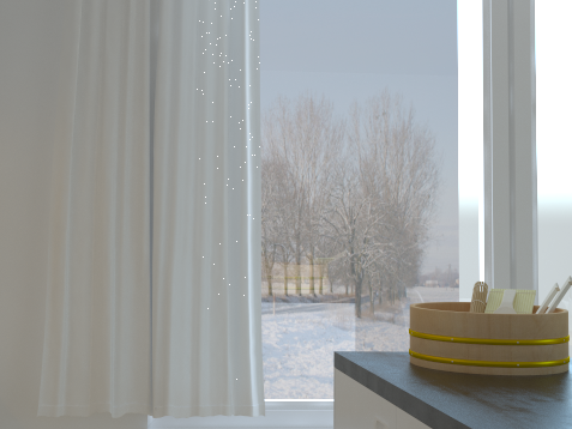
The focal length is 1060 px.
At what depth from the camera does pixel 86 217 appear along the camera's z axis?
3697 mm

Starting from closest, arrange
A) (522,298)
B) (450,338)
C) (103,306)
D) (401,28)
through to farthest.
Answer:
(450,338) < (522,298) < (103,306) < (401,28)

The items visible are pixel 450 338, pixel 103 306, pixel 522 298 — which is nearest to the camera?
pixel 450 338

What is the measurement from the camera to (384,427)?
2419 mm

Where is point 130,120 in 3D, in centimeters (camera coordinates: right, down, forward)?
(-55, -33, 372)

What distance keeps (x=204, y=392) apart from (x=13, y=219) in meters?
0.90

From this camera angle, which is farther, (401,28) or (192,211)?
(401,28)

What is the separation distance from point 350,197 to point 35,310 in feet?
4.05

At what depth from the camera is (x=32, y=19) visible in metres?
3.73

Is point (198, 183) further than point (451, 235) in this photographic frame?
No

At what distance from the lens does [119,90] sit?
146 inches

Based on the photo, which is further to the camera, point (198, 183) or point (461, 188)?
point (461, 188)

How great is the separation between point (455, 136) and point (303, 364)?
3.40 ft

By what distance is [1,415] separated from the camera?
3708 mm

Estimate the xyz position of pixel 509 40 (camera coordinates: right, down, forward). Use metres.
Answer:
(0.86, -0.68, 4.15)

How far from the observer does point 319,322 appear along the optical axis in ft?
13.1

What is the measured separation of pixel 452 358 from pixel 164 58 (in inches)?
66.7

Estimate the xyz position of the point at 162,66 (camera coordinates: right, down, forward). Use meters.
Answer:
(-0.44, -0.52, 3.72)

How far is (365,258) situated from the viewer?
159 inches

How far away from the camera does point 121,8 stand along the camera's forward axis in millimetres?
3727

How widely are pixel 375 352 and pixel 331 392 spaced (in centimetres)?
119

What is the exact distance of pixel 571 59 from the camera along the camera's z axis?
4178mm

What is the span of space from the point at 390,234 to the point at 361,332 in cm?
38
